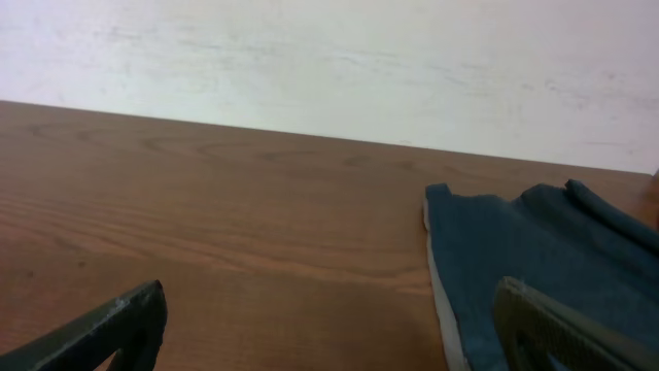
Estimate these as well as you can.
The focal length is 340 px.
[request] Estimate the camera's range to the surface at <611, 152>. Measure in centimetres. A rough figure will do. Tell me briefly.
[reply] About 57 centimetres.
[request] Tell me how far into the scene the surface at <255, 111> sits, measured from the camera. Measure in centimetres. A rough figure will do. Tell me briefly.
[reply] 60 centimetres or so.
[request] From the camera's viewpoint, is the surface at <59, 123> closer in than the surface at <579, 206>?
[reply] No
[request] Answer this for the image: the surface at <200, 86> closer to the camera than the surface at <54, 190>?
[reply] No
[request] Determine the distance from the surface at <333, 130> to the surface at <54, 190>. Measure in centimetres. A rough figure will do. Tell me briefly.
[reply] ~41 centimetres
